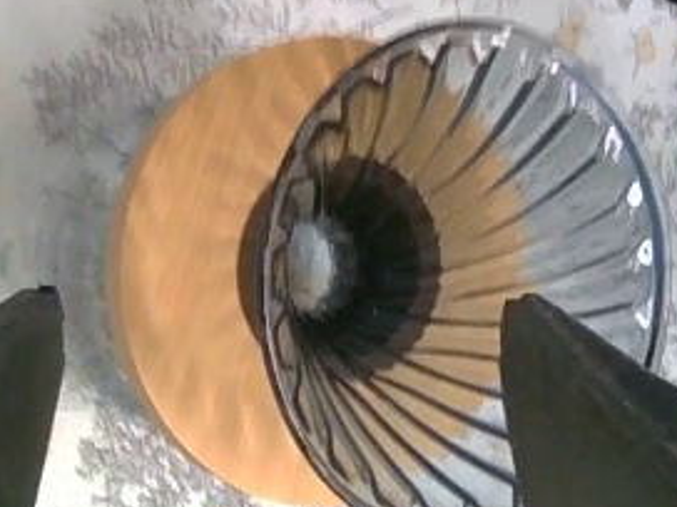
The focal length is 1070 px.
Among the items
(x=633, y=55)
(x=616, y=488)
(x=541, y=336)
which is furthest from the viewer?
(x=633, y=55)

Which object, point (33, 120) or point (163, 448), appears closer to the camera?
point (33, 120)

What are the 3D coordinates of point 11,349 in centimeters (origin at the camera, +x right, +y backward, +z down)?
(-3.8, -12.2, 1.1)

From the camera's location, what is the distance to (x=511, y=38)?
0.225 metres

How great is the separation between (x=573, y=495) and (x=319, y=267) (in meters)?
0.174

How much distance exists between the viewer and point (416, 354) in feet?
0.931

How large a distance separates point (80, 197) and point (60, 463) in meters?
0.086

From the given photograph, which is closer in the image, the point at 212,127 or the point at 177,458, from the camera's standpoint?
the point at 212,127

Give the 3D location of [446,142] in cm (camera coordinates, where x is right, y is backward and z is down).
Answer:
(2.7, -27.0, -2.8)

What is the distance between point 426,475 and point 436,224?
0.069 metres

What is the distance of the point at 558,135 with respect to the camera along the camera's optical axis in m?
0.253

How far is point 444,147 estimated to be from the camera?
272 millimetres

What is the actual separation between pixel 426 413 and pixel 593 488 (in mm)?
170

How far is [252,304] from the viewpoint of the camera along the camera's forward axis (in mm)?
258

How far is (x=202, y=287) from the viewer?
9.98 inches

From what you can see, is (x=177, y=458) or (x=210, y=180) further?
(x=177, y=458)

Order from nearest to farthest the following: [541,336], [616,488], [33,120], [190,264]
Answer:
[616,488], [541,336], [190,264], [33,120]

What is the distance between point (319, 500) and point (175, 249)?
75 millimetres

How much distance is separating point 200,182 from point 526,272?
0.088m

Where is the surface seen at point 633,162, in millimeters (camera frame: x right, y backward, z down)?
(67, -245, -21)

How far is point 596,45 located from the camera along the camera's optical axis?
1.529 ft

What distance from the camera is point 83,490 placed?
0.350 meters

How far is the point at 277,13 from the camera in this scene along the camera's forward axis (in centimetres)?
38.3
